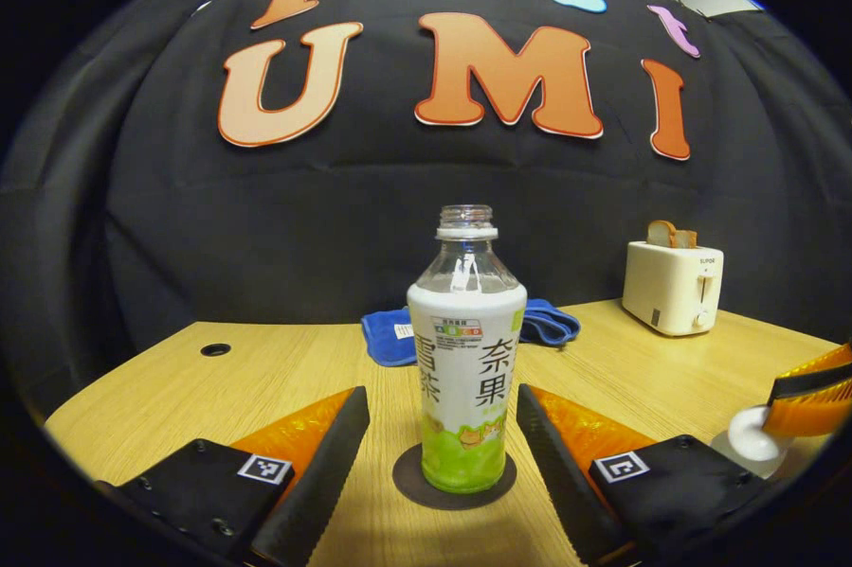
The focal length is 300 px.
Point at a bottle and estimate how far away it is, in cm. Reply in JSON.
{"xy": [466, 296], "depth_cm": 12.0}
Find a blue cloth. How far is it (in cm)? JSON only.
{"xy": [551, 327], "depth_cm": 40.9}
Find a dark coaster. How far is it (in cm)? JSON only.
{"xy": [412, 483], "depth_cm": 15.5}
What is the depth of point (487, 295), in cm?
12.1
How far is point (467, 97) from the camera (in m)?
0.421
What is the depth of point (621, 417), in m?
0.214
